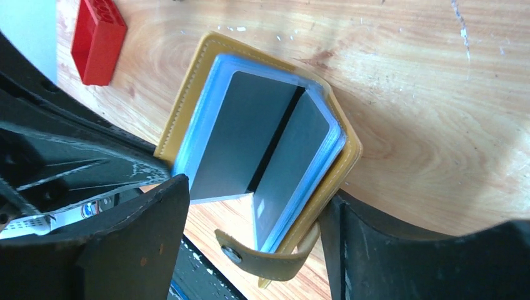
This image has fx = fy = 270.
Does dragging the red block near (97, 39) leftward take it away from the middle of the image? yes
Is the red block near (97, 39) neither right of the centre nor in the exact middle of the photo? yes
